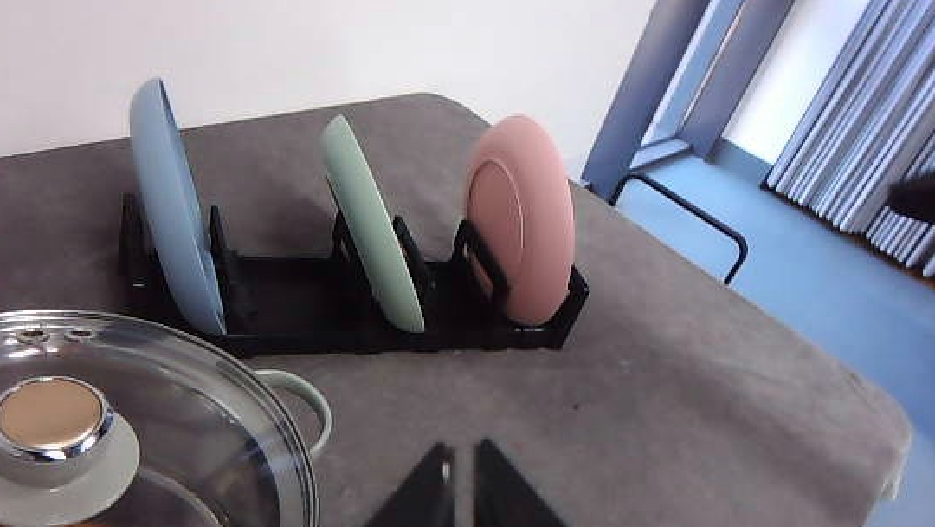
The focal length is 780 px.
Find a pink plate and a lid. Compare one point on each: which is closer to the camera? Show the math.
Pink plate: at (518, 196), depth ≈ 68.8 cm
Lid: at (219, 501), depth ≈ 47.5 cm
Compare the depths: 47.5 < 68.8
Closer: lid
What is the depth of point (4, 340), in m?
0.416
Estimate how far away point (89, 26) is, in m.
0.763
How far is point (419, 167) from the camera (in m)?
1.033
